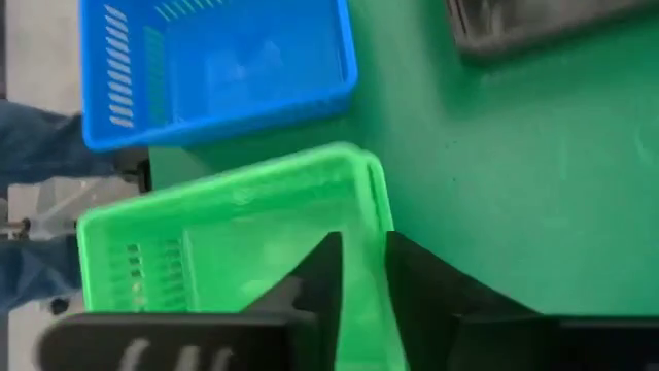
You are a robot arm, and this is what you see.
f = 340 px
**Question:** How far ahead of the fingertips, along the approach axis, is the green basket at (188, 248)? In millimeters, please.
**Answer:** 77 mm

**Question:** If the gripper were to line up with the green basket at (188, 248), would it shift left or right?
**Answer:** left

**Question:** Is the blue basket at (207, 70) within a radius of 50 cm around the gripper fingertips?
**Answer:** yes

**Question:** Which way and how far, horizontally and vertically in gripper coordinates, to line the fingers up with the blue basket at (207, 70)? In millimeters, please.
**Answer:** left 99 mm, up 51 mm

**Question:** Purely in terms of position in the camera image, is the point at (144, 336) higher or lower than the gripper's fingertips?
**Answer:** lower

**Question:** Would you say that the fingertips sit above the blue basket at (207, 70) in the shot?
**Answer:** no

